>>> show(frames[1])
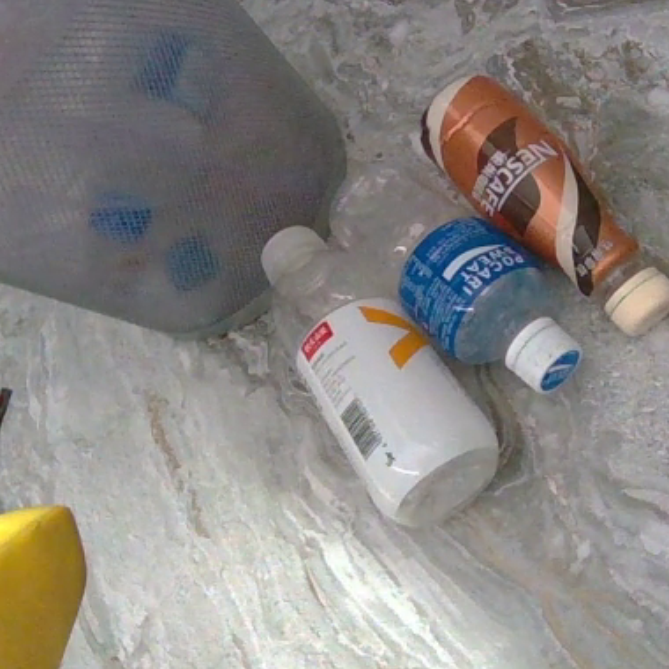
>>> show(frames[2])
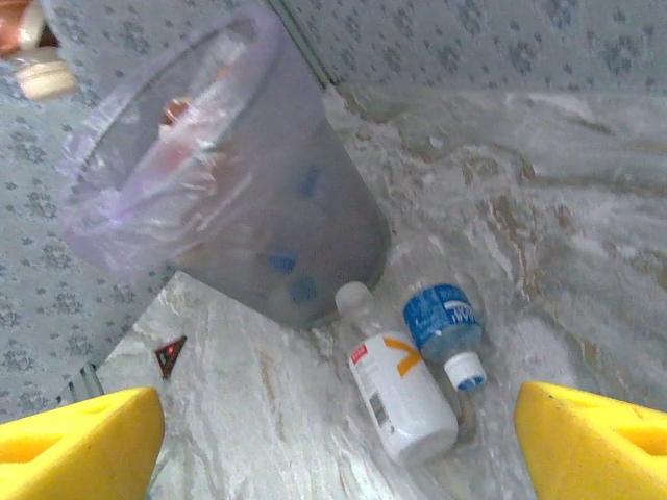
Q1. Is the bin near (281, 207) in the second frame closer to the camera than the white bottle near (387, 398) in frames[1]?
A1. nope

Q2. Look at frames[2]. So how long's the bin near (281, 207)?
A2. 35.2 centimeters

